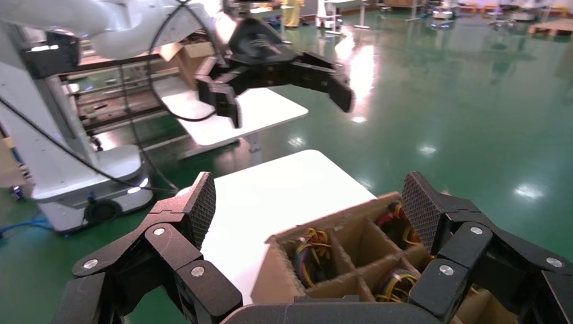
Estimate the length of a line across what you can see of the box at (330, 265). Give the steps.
Physical size: about 25.7 cm
Endpoints: (251, 294), (394, 242)
Size in pixels = sqrt((394 - 251)^2 + (294 - 242)^2) = 152 px
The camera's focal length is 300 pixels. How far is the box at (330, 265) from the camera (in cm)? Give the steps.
Depth = focal length * physical size / size in pixels = 300 * 25.7 / 152 = 50.7 cm
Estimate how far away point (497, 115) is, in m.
3.03
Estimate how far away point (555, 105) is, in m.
3.11
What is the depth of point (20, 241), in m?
1.91
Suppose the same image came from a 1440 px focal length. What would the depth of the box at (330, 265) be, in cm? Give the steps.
Depth = focal length * physical size / size in pixels = 1440 * 25.7 / 152 = 243.5 cm
